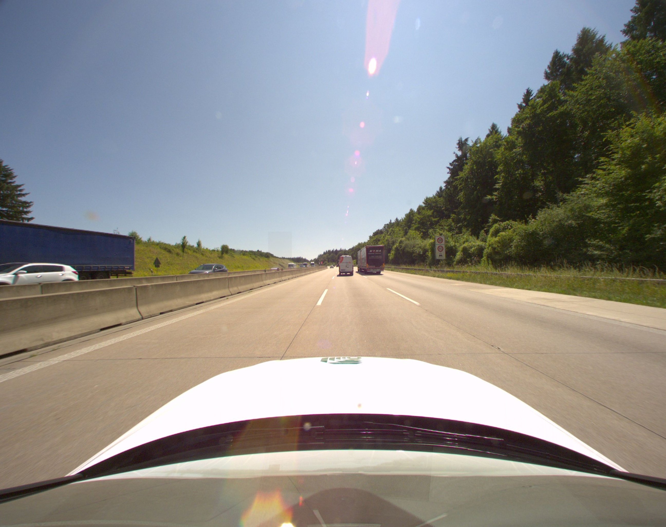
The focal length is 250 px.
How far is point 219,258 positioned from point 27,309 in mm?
69925

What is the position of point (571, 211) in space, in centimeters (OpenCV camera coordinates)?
(1533, -325, 1634)

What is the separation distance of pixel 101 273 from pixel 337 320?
55.6ft

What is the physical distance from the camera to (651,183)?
1146 cm

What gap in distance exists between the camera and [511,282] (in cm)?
1500

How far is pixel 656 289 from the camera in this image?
8399mm

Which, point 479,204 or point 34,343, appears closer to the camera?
point 34,343

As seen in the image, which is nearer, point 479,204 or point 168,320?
point 168,320

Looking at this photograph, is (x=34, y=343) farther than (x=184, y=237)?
No

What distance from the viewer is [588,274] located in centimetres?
1182

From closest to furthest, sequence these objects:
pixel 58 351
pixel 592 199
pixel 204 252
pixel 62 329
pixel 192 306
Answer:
pixel 58 351 → pixel 62 329 → pixel 192 306 → pixel 592 199 → pixel 204 252

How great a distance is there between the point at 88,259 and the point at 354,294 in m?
20.1

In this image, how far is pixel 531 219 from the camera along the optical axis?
20071 millimetres

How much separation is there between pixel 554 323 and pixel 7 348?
37.3ft

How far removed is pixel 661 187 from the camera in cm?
1041

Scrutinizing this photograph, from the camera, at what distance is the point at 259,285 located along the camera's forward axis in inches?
720

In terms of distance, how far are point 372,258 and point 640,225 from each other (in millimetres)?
24228

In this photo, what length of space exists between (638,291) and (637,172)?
23.6ft

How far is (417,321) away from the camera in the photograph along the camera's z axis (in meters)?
6.61

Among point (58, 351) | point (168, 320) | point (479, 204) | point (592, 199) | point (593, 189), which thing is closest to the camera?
point (58, 351)

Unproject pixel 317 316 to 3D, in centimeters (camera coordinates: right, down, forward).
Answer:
(-59, 160, 735)

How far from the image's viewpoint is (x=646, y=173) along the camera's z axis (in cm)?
1172

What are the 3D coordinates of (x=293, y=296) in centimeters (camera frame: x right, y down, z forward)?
(-221, 170, 1256)
